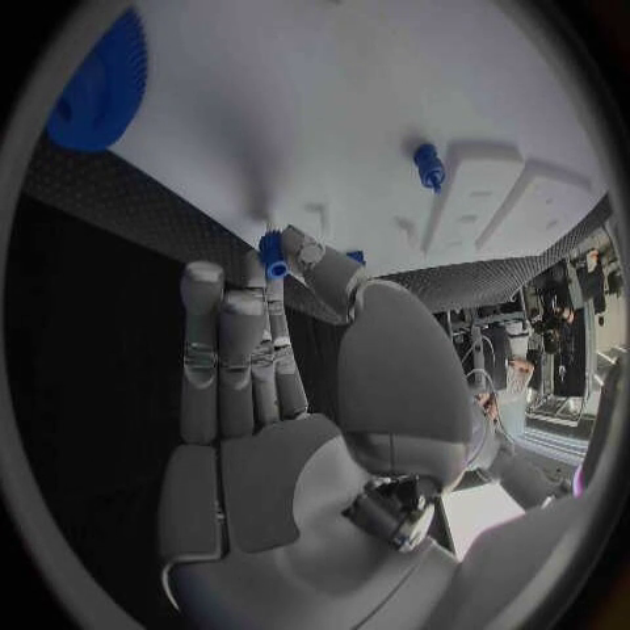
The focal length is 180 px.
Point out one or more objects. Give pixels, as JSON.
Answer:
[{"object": "small blue peg", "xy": [273, 255]}]

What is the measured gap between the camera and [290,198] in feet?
0.358

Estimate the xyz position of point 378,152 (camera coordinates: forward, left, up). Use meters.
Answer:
(0.076, -0.036, 0.069)

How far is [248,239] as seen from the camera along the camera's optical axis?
14.9cm

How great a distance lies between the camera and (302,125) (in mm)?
64

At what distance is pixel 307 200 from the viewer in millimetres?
111

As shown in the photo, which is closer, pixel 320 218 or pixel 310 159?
pixel 310 159

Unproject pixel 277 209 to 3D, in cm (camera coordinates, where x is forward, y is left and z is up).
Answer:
(11.8, 2.3, 6.1)

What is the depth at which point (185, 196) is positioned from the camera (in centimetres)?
9.1

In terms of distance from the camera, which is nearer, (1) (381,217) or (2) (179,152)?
(2) (179,152)

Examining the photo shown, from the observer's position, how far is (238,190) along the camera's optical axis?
0.098m

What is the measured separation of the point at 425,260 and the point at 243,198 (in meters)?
0.206

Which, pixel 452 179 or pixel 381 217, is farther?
pixel 381 217

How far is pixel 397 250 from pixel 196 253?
0.216 m

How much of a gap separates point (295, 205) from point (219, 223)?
6.5cm

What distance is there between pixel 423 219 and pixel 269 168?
12.3 cm

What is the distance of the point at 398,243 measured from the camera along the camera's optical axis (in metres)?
0.159

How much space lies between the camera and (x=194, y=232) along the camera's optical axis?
0.132 meters
